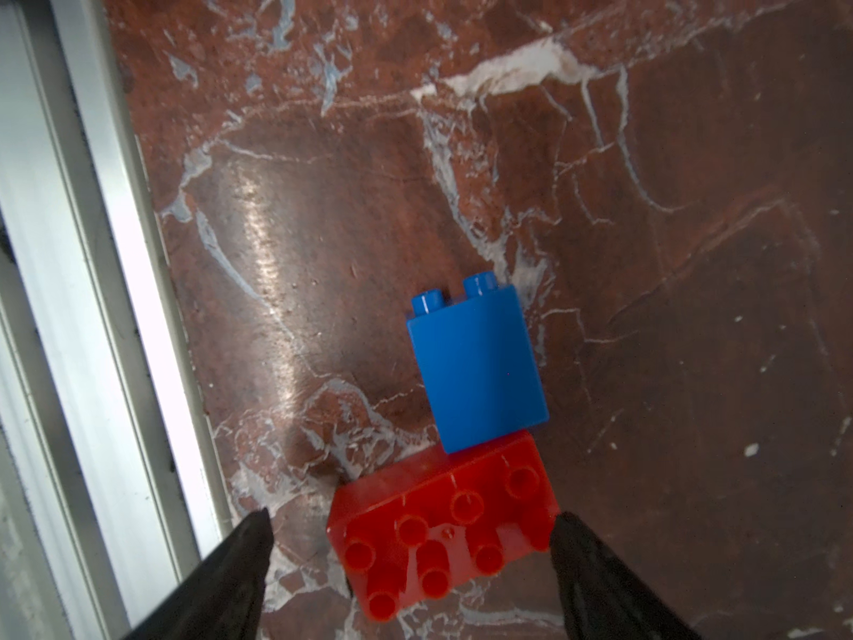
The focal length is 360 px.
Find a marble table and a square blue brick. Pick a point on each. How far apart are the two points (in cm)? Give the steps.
Marble table: pixel (683, 222), depth ≈ 11.3 cm
Square blue brick: pixel (477, 366), depth ≈ 10.1 cm
Difference across the image ≈ 7.9 cm
Depth difference = 11.3 - 10.1 = 1.2 cm
Total distance = √(difference across the image² + depth difference²) = √(7.9² + 1.2²) = 8.0 cm
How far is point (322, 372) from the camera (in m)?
0.115
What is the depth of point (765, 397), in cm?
12.2
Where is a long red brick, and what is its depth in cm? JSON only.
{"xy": [443, 531], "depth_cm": 10.3}
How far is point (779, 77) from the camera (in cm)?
10.8
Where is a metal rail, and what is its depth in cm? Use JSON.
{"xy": [73, 278], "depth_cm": 10.8}
